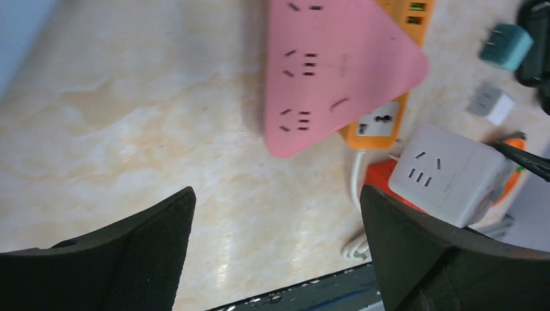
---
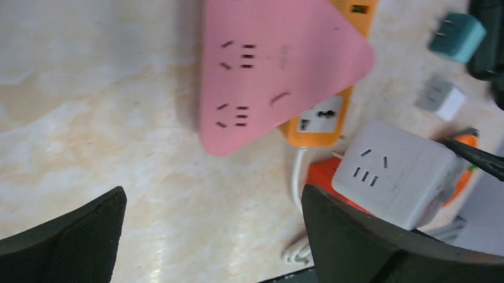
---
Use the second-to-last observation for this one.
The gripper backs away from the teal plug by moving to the left.
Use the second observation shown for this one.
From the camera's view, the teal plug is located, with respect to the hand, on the right.
